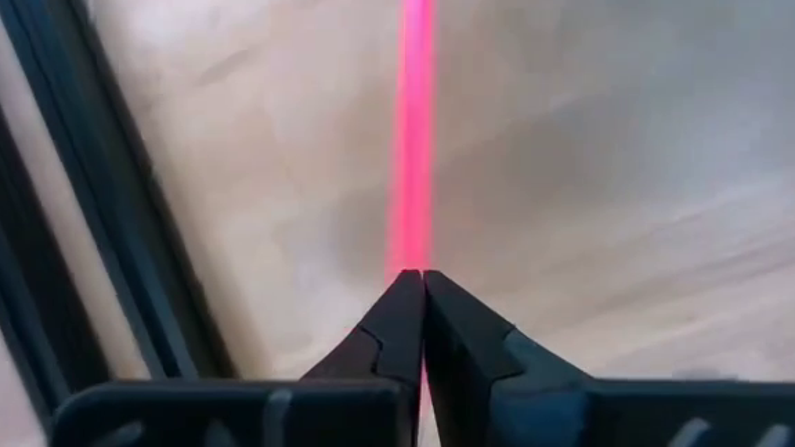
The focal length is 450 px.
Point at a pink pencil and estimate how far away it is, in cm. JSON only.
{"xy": [414, 115], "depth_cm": 14.9}
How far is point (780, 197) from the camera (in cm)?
13.1
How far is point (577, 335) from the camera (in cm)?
14.7
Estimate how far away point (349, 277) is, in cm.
16.0
